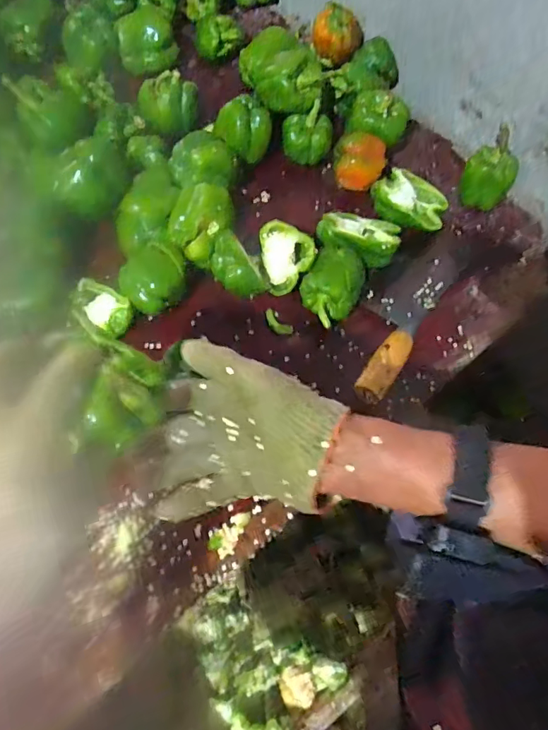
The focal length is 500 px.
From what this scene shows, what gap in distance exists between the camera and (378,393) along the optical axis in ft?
1.632

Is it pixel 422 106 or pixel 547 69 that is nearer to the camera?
pixel 547 69

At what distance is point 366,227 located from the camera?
579 millimetres

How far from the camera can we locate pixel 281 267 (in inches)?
21.55

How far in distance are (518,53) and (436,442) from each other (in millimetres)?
489

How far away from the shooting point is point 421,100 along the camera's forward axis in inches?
26.83

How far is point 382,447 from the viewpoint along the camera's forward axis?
0.317 meters

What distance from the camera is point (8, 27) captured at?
26.44 inches

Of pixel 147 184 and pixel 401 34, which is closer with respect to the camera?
pixel 147 184

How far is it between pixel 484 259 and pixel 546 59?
21.3 cm

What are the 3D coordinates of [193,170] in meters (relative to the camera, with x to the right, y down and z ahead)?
(-0.090, -0.218, 0.562)

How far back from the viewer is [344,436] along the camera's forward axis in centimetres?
31.9

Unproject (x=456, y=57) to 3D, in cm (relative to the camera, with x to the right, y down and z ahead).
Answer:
(22.2, -37.4, 60.9)

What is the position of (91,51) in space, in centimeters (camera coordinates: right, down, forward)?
(-25.1, -43.1, 68.7)

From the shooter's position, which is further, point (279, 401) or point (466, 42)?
point (466, 42)

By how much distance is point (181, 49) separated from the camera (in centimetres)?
69.9

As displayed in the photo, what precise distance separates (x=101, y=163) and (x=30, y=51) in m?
0.305

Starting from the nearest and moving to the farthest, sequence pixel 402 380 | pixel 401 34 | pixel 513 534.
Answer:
1. pixel 513 534
2. pixel 402 380
3. pixel 401 34

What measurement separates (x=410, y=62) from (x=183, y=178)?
0.359 m

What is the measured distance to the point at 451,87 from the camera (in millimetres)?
631

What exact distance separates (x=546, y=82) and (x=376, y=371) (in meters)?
0.372

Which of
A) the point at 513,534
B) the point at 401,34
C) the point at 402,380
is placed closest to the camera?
the point at 513,534

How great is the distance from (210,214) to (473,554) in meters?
0.410
